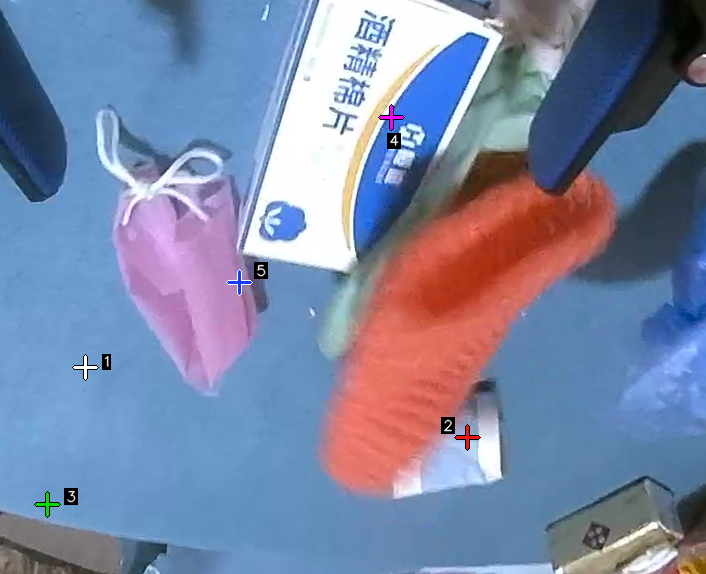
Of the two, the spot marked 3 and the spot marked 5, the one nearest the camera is the spot marked 5.
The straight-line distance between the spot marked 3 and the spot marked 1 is 16.3 cm.
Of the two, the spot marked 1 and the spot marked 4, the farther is the spot marked 1.
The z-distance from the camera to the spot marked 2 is 30.0 cm.
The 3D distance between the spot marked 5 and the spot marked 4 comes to 9.1 cm.
